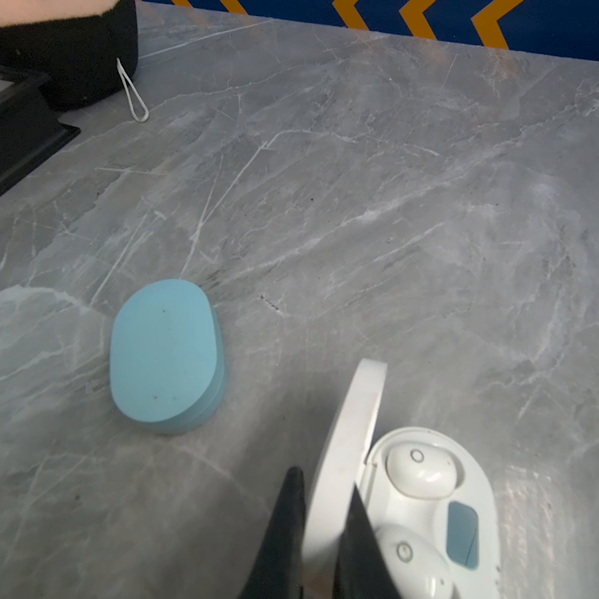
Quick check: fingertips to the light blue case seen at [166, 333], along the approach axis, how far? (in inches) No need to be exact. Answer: approximately 2in
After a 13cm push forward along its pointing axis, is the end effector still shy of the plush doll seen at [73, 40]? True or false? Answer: true
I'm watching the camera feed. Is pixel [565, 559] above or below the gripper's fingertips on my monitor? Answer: below
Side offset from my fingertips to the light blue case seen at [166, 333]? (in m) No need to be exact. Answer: left 0.06m
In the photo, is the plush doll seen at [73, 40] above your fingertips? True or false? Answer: true
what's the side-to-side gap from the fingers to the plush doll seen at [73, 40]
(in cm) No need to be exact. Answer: left 16cm
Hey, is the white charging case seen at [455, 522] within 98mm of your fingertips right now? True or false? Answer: true
